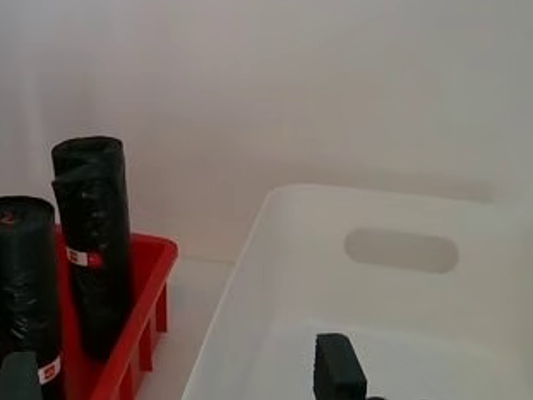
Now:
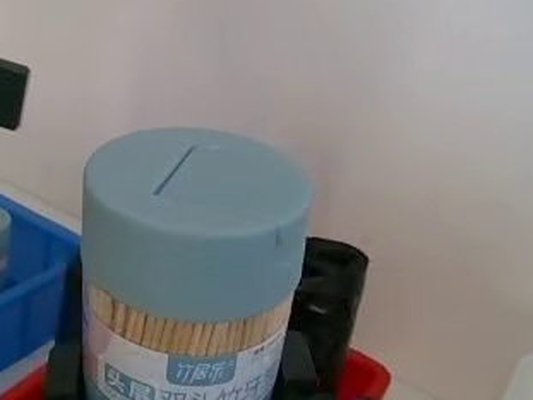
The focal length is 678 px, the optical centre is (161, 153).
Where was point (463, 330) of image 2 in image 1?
[233, 195]
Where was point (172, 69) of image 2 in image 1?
out of view
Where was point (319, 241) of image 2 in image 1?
[79, 139]
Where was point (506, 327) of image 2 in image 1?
[263, 181]
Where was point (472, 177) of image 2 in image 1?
[203, 62]
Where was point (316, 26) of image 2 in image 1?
out of view
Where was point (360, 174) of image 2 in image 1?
[115, 86]
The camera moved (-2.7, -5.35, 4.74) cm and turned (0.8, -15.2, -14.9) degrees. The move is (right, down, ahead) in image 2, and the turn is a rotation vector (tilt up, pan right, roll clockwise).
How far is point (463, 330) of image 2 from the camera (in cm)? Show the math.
Match in image 1: (233, 195)
Lens distortion: small
With the camera's turn undone = (233, 195) rotated by (-0.8, 15.2, 14.9) degrees = (407, 250)
Parallax in y = 250 - 330 = -80 px
Pixels from centre = 250 - 153 = 97 px
Depth = (focal length * move down - pixels from centre * move ahead) / parallax = (678 * (-5.35) - 97 * 4.74) / (-80) = (-3627.3 - 459.78) / (-80) = -4087.08 / (-80) = 51.1 cm
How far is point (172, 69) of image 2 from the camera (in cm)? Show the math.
Match in image 1: out of view, so can't triangulate
Estimated depth ≈ 60.2 cm
